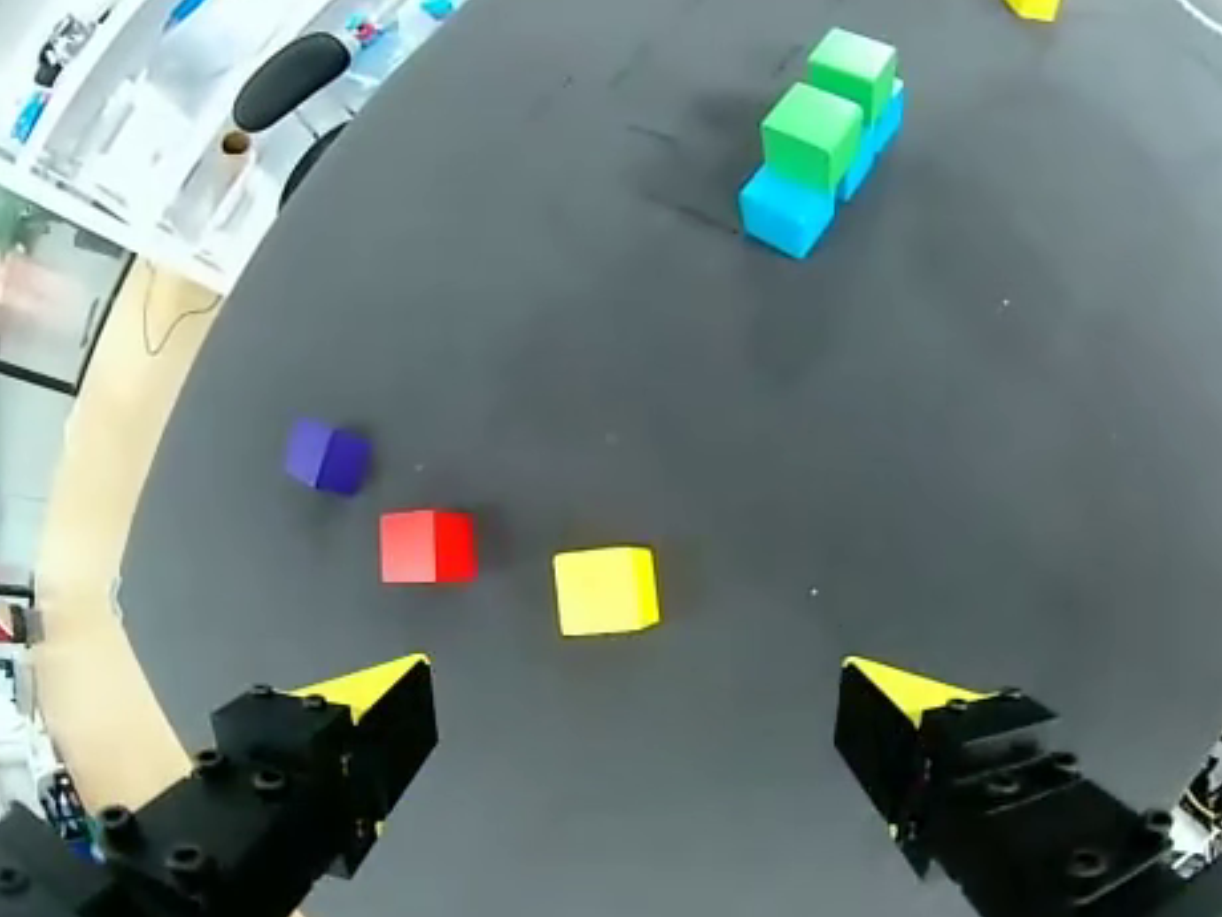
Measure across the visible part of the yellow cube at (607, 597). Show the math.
Actual span ≈ 3.0 cm
Endpoints: (602, 549), (611, 634)
Apparent span = √((611 − 602)² + (634 − 549)²) = 85 px
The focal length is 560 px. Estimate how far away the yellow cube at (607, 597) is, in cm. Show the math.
Distance from the camera = focal length × actual span ÷ apparent span = 560 × 3.0 ÷ 85 = 19.8 cm
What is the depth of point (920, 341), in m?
0.20
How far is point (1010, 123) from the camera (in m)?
0.20
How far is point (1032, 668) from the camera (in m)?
0.17
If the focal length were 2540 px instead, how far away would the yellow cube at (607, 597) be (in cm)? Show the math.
Distance from the camera = focal length × actual span ÷ apparent span = 2540 × 3.0 ÷ 85 = 89.6 cm
